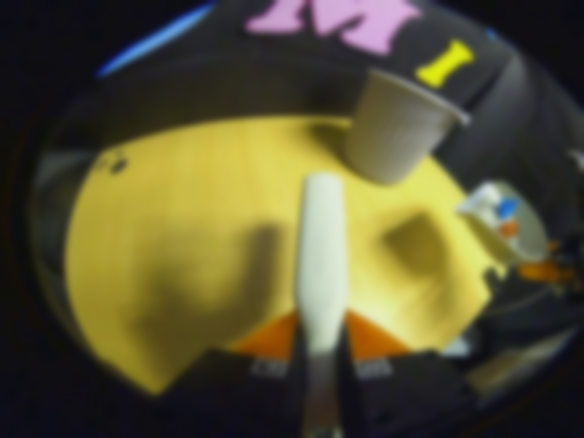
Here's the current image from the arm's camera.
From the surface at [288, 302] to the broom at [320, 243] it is 13.5 cm.
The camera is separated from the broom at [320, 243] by 12.0 cm.
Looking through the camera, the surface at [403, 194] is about 34.7 cm away.
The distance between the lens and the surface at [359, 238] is 27.6 cm.
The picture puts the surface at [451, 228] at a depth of 31.4 cm.
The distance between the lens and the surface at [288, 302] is 21.3 cm.
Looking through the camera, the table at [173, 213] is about 26.5 cm away.
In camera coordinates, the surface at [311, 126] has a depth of 45.3 cm.
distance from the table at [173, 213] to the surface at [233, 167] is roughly 13.9 cm
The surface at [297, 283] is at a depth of 11.0 cm.
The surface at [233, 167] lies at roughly 33.0 cm from the camera.
